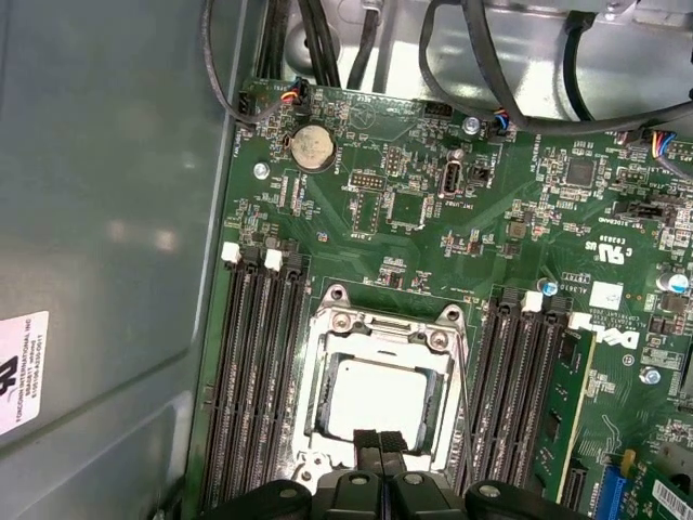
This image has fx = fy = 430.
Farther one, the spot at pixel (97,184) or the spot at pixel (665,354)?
The spot at pixel (665,354).
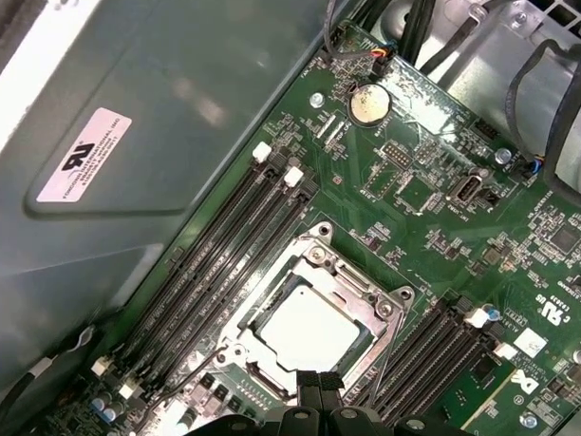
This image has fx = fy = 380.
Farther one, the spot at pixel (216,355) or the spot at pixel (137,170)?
The spot at pixel (216,355).
